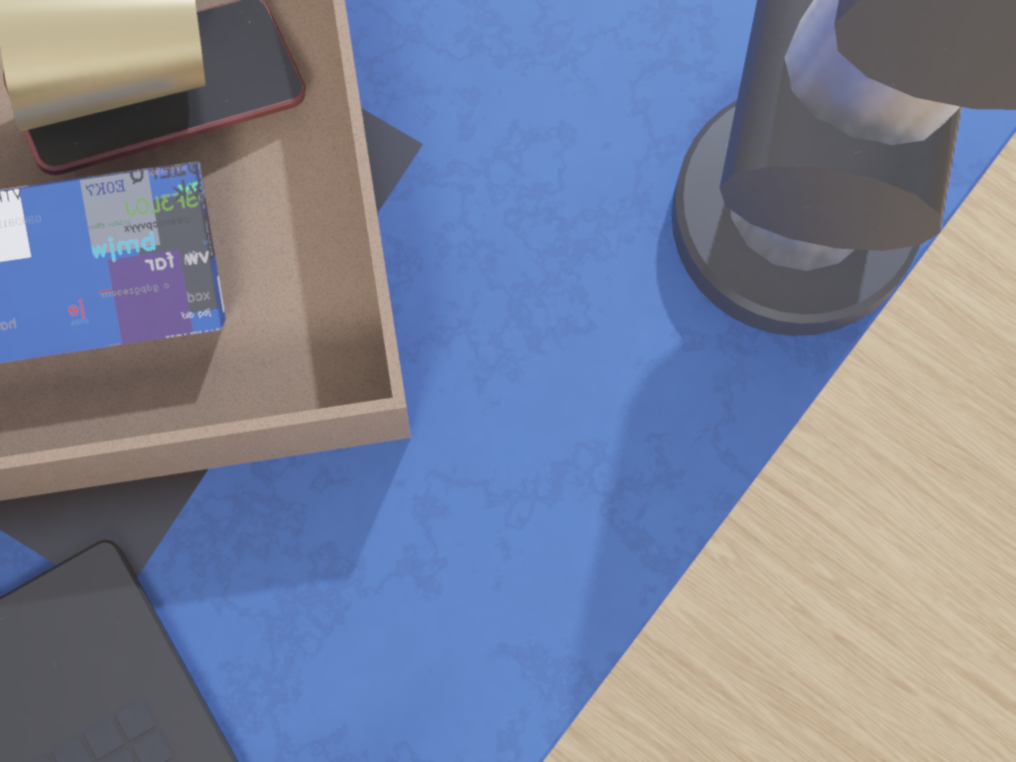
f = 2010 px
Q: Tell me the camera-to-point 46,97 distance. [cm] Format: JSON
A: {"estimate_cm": 105}
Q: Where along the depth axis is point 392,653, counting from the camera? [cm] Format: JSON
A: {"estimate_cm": 109}
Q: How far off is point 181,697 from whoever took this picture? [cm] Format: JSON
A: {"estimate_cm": 107}
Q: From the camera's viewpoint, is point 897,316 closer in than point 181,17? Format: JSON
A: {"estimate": false}
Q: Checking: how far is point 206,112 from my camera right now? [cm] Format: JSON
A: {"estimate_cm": 113}
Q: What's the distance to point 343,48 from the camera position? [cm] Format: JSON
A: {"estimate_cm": 110}
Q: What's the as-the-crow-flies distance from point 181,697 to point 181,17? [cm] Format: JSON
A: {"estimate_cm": 36}
